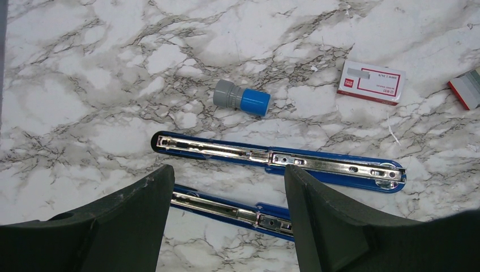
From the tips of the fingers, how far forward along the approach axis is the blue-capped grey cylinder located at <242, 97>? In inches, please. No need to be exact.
About 5 inches along the axis.

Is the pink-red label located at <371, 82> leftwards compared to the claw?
no

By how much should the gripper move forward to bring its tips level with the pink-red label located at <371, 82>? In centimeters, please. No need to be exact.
The pink-red label located at <371, 82>: 15 centimeters.

